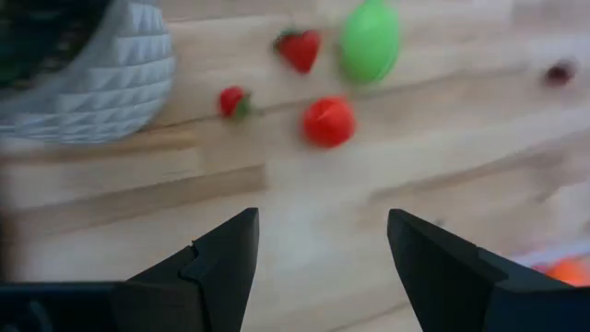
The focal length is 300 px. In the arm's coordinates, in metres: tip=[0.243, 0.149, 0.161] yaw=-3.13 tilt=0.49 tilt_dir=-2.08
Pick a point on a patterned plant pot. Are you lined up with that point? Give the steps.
Patterned plant pot: at (84, 84)
Spot straight below the gripper: (263, 204)
Offset right in the image ~ -0.097 m
Offset up in the image ~ 0.060 m
Image right, in the arm's axes = (cos(yaw), sin(yaw)) = (cos(-3.13), sin(-3.13)) = (-1.000, -0.012)
Image up, in the arm's axes = (-sin(yaw), cos(yaw)) = (0.012, -1.000)
Move = offset right * image right + offset up * image up = -0.097 * (-1.000, -0.012) + 0.060 * (0.012, -1.000) = (0.098, -0.059) m
Goal = tip + move = (0.243, 0.149) + (0.098, -0.059) = (0.341, 0.090) m
Distance to move = sqrt(0.098**2 + (-0.059)**2) = 0.114 m
Lined up (within 0.02 m)? 0.114 >= 0.02, so no
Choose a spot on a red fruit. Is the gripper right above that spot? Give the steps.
Red fruit: at (329, 122)
Spot straight below the gripper: (263, 204)
Offset right in the image ~ 0.047 m
Offset up in the image ~ 0.065 m
Image right, in the arm's axes = (cos(yaw), sin(yaw)) = (cos(-3.13), sin(-3.13)) = (-1.000, -0.012)
Image up, in the arm's axes = (-sin(yaw), cos(yaw)) = (0.012, -1.000)
Move = offset right * image right + offset up * image up = 0.047 * (-1.000, -0.012) + 0.065 * (0.012, -1.000) = (-0.046, -0.066) m
Goal = tip + move = (0.243, 0.149) + (-0.046, -0.066) = (0.197, 0.083) m
Distance to move = sqrt((-0.046)**2 + (-0.066)**2) = 0.080 m
Lined up (within 0.02 m)? 0.080 >= 0.02, so no
